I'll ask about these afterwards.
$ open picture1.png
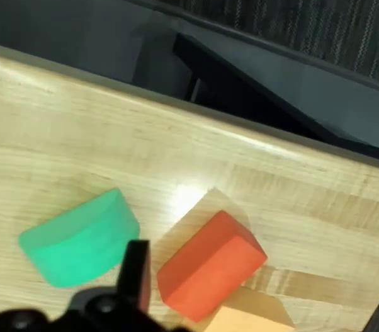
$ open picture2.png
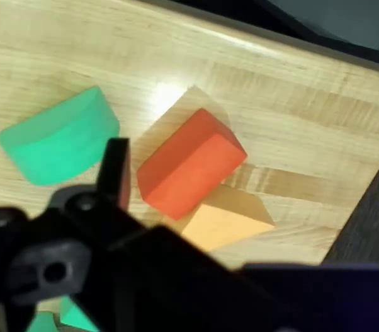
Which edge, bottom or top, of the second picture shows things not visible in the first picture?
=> bottom
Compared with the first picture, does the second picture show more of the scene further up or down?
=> down
